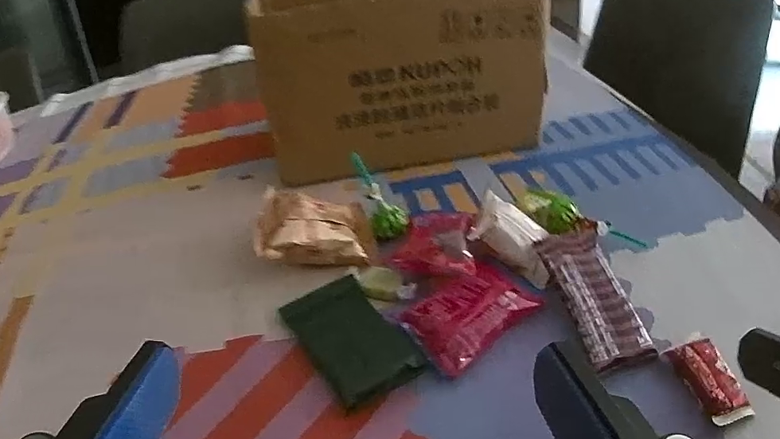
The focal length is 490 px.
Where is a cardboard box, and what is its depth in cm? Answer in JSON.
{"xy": [402, 70], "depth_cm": 35.3}
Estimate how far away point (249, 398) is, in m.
0.251
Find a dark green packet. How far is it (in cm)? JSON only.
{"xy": [354, 349], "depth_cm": 26.0}
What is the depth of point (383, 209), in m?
0.329
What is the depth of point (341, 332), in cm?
27.2
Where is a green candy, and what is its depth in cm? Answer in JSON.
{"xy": [390, 220], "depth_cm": 33.0}
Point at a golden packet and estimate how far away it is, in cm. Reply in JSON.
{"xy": [310, 228], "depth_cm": 31.2}
